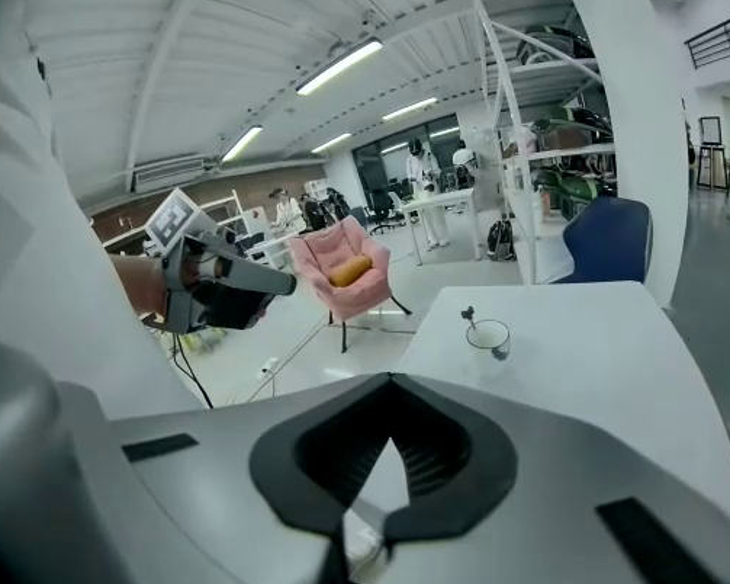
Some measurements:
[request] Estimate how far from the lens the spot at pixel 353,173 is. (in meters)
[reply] roughly 5.193 m
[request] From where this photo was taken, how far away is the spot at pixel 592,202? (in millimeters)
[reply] roughly 615 mm
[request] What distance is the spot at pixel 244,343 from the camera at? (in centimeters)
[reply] roughly 236.1 cm
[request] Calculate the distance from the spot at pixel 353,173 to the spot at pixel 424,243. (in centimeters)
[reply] roughly 312.7 cm
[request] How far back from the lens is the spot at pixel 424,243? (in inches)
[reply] roughly 135.2 in
